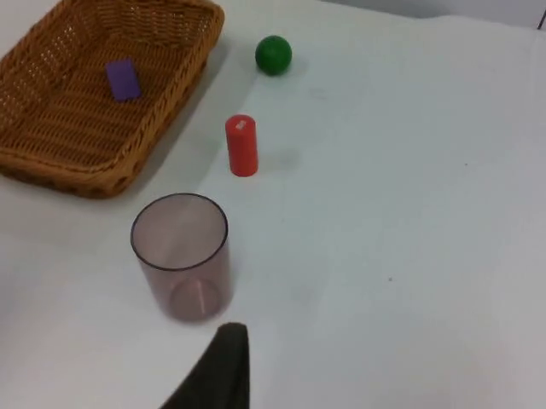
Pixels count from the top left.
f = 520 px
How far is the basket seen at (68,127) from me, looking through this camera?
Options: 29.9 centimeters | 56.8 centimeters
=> 56.8 centimeters
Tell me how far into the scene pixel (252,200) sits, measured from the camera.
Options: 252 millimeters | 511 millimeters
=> 511 millimeters
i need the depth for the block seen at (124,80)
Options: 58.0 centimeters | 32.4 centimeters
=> 58.0 centimeters
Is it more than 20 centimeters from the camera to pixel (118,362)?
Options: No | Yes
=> Yes
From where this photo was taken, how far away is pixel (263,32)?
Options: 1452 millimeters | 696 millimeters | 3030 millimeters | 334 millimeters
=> 696 millimeters
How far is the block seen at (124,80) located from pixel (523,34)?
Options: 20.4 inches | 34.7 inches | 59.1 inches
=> 20.4 inches
